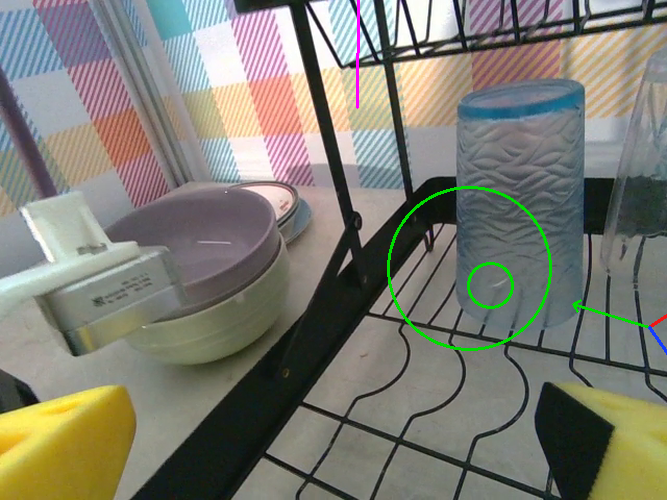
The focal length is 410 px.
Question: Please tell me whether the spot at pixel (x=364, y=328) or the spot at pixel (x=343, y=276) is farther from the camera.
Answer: spot at pixel (x=364, y=328)

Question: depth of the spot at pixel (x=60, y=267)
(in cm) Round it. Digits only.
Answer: 15

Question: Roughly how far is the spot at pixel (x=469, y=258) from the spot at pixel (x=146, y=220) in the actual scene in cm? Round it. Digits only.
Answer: 28

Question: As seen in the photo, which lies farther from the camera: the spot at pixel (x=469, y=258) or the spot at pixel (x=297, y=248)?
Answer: spot at pixel (x=297, y=248)

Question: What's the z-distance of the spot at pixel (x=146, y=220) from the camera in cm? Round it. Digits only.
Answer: 37

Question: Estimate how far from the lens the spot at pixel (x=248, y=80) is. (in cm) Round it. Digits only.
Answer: 64

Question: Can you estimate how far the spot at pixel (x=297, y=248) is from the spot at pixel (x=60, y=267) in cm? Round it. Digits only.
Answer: 34

